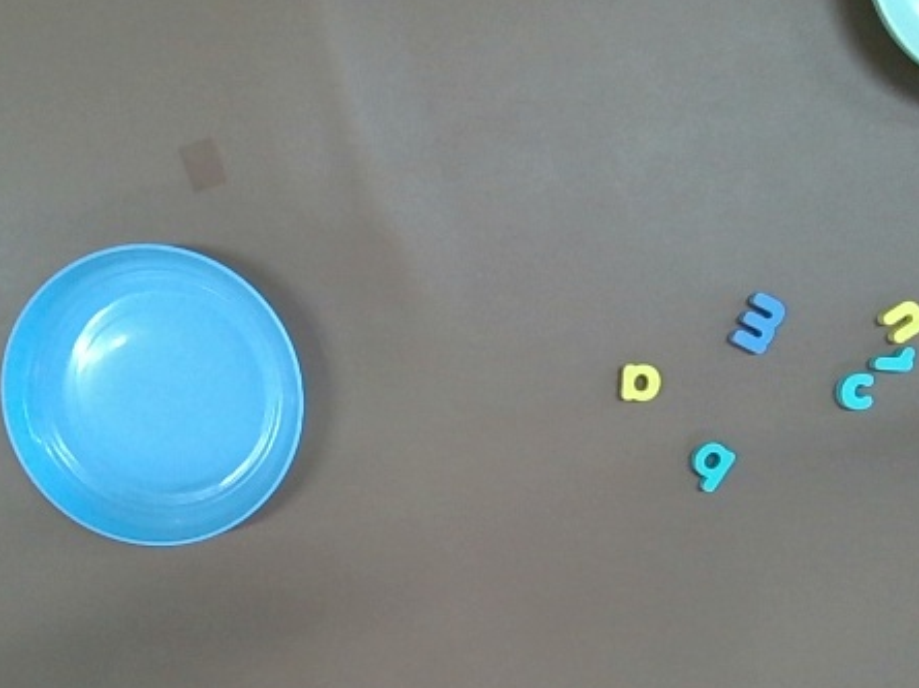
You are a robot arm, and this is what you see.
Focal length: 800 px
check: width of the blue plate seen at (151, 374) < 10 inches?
yes

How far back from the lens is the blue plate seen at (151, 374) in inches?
It's roughly 21.2 inches from the lens.

